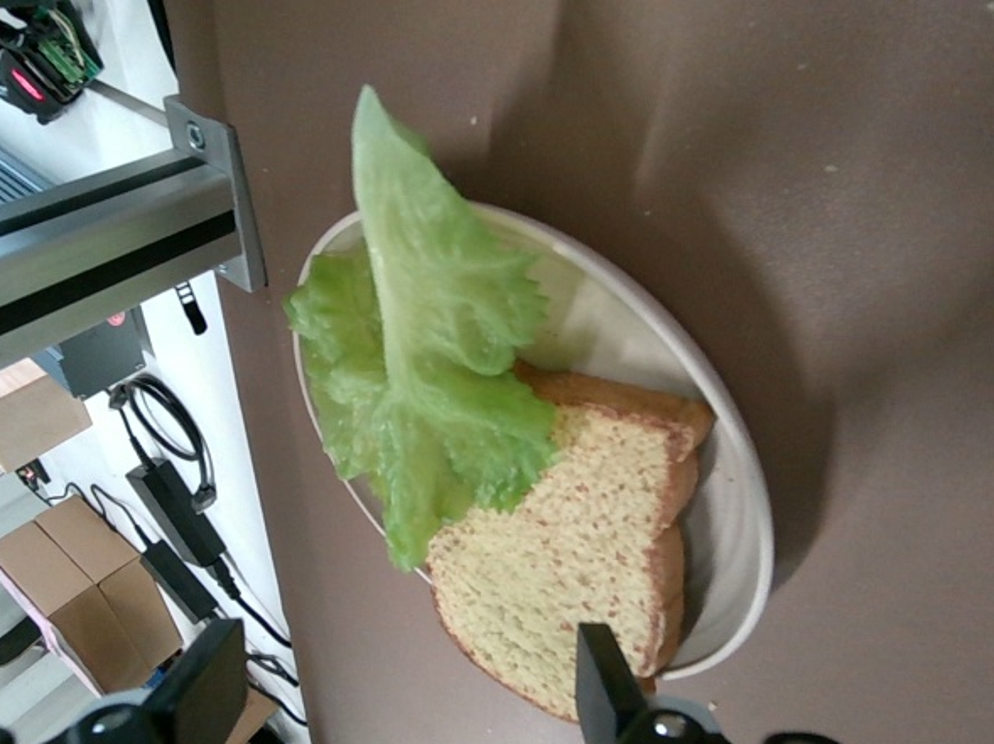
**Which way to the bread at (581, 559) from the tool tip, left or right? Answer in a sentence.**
To line up with the bread at (581, 559), the gripper must shift right.

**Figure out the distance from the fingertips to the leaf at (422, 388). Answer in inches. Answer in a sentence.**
The distance from the fingertips to the leaf at (422, 388) is 2.8 inches.

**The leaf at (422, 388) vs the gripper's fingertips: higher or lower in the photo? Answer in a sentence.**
The leaf at (422, 388) is higher in the photo.

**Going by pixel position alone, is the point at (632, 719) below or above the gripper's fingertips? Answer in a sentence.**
In the 2D image, the point at (632, 719) is below the gripper's fingertips.

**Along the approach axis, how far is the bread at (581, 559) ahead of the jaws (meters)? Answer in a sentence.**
In the gripper's forward direction, the gap from the tips to the bread at (581, 559) measures 0.055 meters.

